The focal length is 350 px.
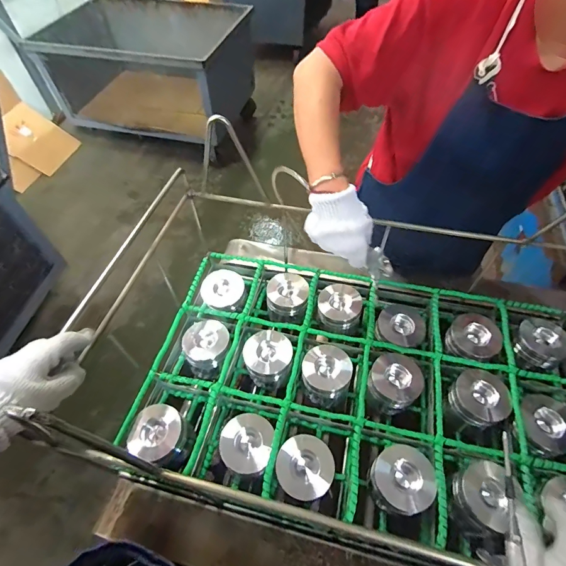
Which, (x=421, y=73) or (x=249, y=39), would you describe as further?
(x=249, y=39)

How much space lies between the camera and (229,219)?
192.4cm

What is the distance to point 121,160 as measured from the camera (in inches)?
88.35

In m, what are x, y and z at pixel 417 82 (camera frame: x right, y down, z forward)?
(0.219, -0.327, 0.570)

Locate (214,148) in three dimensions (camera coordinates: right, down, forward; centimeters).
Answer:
(-41.5, -81.7, 212.4)

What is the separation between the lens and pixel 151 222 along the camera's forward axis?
5.902 feet

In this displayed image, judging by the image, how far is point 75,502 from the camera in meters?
1.382

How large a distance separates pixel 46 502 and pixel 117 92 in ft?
7.302

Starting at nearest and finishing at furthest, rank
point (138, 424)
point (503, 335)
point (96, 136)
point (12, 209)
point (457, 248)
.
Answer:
point (138, 424)
point (503, 335)
point (457, 248)
point (12, 209)
point (96, 136)

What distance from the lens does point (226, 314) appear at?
0.735 m

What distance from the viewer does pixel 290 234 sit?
77.16 inches

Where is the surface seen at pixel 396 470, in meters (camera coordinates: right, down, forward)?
(0.183, 0.302, 0.563)

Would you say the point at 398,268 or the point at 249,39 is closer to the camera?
the point at 398,268

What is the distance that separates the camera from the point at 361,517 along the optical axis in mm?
604

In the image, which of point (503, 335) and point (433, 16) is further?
point (503, 335)

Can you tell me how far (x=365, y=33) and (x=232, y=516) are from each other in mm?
784

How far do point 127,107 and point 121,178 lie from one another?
0.453 m

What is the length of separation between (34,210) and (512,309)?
240.4 cm

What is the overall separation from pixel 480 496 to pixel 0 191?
162.3 cm

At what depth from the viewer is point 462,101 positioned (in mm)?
545

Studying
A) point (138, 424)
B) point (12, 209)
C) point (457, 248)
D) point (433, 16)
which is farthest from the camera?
point (12, 209)

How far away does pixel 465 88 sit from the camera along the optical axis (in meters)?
0.540

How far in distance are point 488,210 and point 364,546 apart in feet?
2.004
